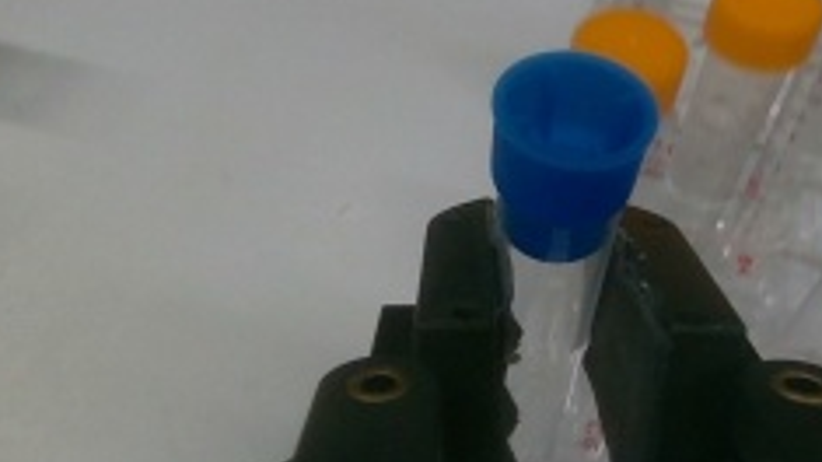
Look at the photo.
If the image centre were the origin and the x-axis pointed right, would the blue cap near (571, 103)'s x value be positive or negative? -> positive
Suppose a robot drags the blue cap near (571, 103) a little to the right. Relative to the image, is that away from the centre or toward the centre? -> away from the centre
